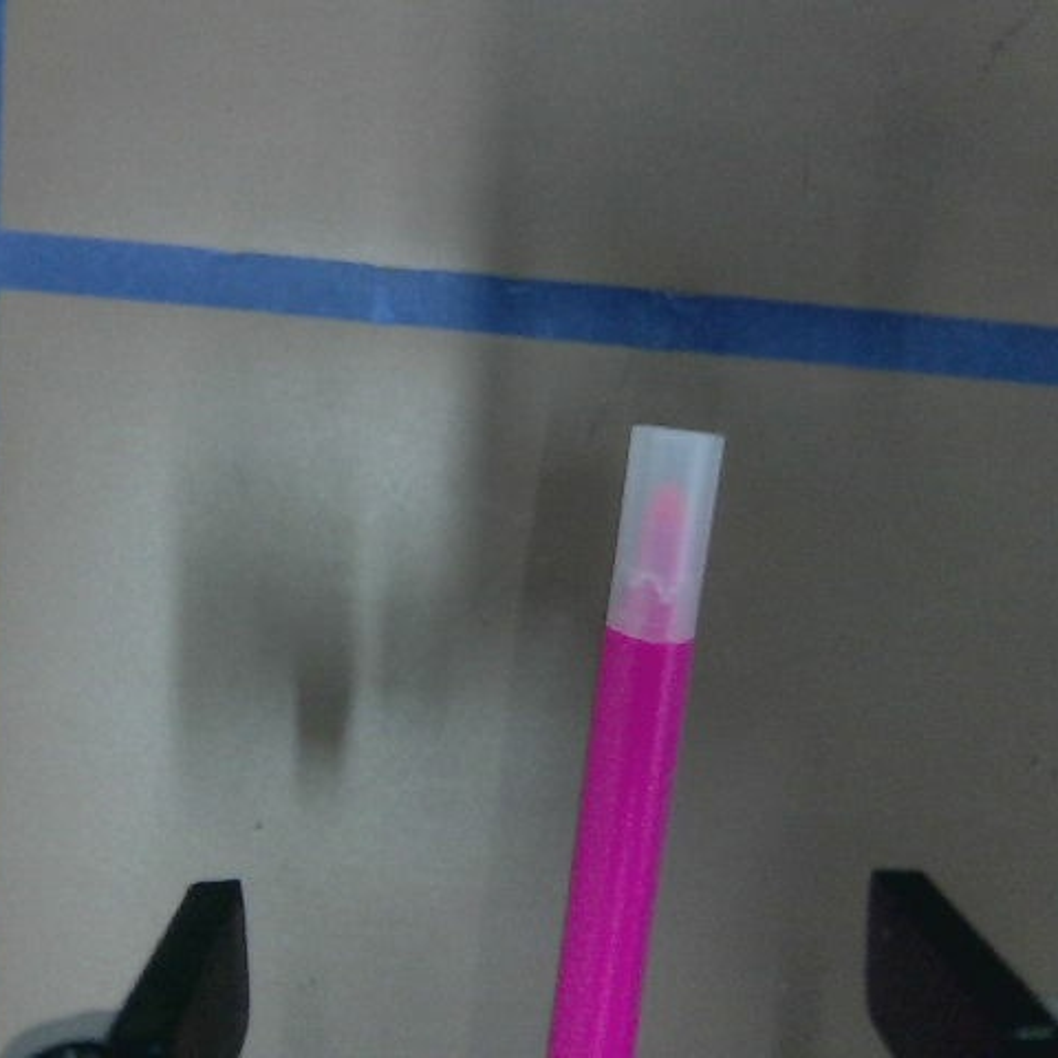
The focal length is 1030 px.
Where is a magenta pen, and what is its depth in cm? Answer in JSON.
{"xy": [633, 840], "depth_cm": 18.8}
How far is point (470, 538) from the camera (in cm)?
18.6
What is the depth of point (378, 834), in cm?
19.7
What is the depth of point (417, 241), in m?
0.176
